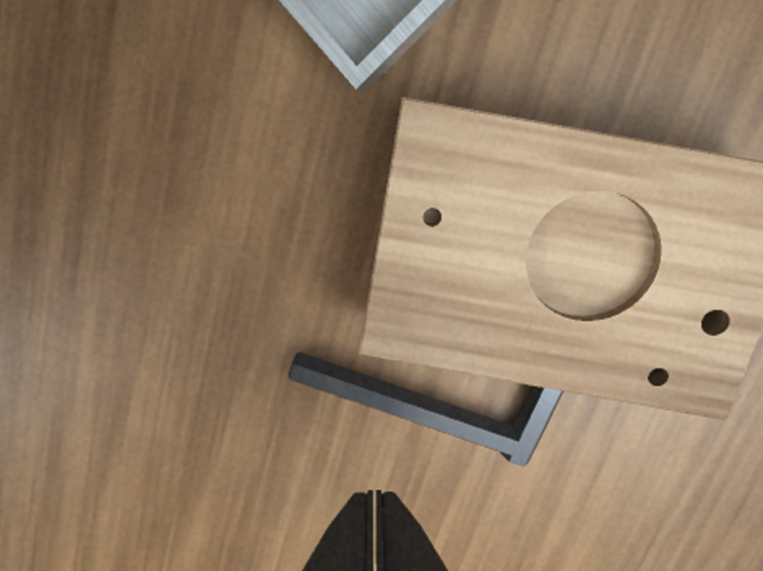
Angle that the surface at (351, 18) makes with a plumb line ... 90°
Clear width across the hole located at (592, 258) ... 29 mm
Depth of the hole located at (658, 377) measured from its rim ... 6 mm
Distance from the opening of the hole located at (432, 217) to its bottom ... 5 mm
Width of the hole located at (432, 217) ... 4 mm
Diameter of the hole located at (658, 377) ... 5 mm
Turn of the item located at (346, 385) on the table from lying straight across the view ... 19°
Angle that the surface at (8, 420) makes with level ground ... 0°
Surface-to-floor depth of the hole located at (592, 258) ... 4 mm
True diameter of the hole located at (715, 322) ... 6 mm
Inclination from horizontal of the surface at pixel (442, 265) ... 0°
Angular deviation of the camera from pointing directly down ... 15°
